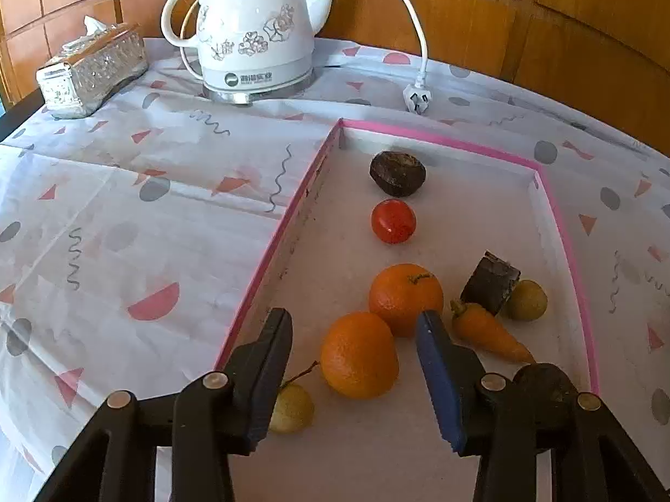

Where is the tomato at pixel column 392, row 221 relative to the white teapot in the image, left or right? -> right
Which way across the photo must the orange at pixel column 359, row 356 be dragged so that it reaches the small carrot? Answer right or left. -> right
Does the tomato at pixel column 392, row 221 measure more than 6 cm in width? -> No
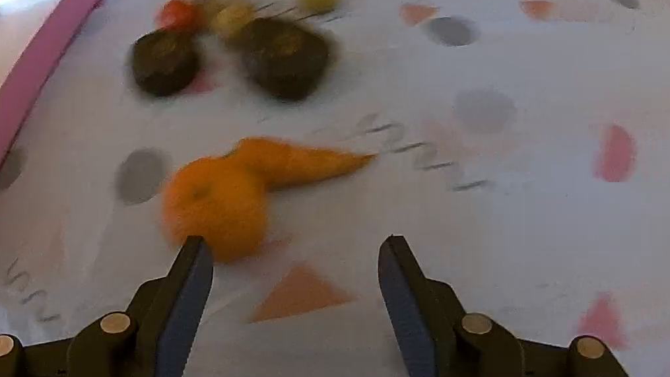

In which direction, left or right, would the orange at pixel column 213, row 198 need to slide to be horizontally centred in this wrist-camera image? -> right
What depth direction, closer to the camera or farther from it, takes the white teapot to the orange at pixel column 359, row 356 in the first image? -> closer
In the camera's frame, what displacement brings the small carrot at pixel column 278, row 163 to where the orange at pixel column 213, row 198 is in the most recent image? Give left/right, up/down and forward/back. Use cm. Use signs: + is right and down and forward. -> -2.1, 1.0, -2.7
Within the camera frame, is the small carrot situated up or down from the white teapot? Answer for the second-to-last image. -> down
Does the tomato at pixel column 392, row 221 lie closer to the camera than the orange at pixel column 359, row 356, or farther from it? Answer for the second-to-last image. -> farther
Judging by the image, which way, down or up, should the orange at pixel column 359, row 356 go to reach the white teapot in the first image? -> up
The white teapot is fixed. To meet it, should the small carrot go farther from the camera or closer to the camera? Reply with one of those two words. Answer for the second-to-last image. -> farther
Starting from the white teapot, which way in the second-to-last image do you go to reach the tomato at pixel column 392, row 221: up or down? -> down
